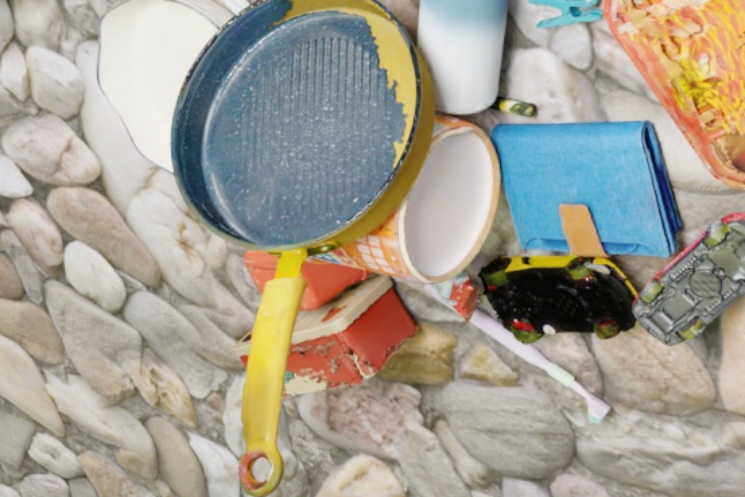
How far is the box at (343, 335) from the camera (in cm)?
113.7
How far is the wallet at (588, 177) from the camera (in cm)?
91.6
